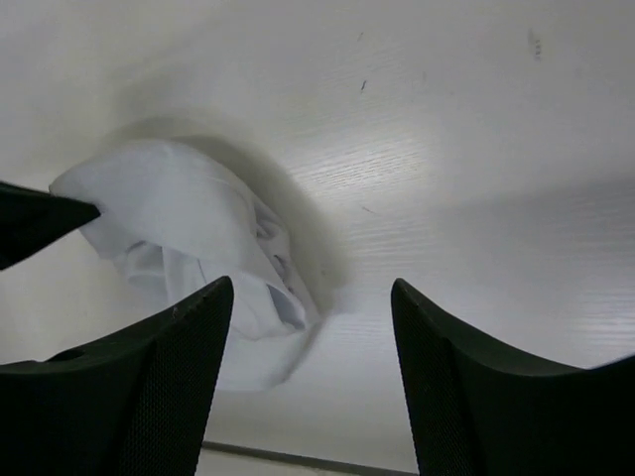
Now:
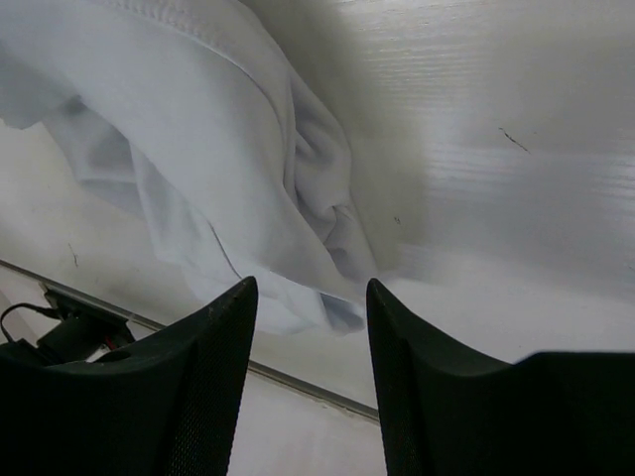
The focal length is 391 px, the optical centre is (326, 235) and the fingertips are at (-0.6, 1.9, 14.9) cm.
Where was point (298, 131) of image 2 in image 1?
[260, 223]
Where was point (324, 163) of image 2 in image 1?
[272, 236]
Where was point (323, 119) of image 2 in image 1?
[271, 217]
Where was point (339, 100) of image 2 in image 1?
[282, 206]
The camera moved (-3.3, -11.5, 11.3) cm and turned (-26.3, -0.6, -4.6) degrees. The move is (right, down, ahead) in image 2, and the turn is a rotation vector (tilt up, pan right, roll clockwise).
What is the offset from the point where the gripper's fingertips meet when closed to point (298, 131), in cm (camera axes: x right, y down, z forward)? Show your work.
Same point in image 1: (260, 223)
Lens distortion: small
Corrected for the turn = (260, 223) rotated by (26.3, 0.6, 4.6) degrees = (265, 21)
Shift in y = 21 - 131 = -110 px
Pixels from centre = 21 - 235 = -214 px
Depth = (focal length * move down - pixels from centre * move ahead) / shift = (391 * (-11.5) - (-214) * 11.3) / (-110) = (-4496.5 - (-2418.2)) / (-110) = -2078.3 / (-110) = 18.9 cm
Right of the camera = (x - centre x) * depth / focal length = (298 - 326) * 18.9 / 391 = -1.4 cm
Down from the camera = (y - centre y) * depth / focal length = (131 - 235) * 18.9 / 391 = -5.0 cm
From the fingertips = (right, down, depth) - fingertips = (-1.4, -5.0, 18.9) - (-0.6, 1.9, 14.9) = (-0.8, -6.9, 4.0) cm
Is that point where the fingertips would close? no
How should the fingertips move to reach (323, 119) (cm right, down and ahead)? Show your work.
Same point in image 1: (271, 217)
Lens distortion: small
Corrected for the turn = (271, 217) rotated by (26.3, 0.6, 4.6) degrees = (277, 14)
Shift in y = 14 - 119 = -105 px
Pixels from centre = 14 - 235 = -221 px
Depth = (focal length * move down - pixels from centre * move ahead) / shift = (391 * (-11.5) - (-221) * 11.3) / (-105) = (-4496.5 - (-2497.3)) / (-105) = -1999.2 / (-105) = 19.0 cm
Right of the camera = (x - centre x) * depth / focal length = (323 - 326) * 19.0 / 391 = -0.1 cm
Down from the camera = (y - centre y) * depth / focal length = (119 - 235) * 19.0 / 391 = -5.6 cm
From the fingertips = (right, down, depth) - fingertips = (-0.1, -5.6, 19.0) - (-0.6, 1.9, 14.9) = (0.5, -7.5, 4.1) cm
Is that point where the fingertips would close? no
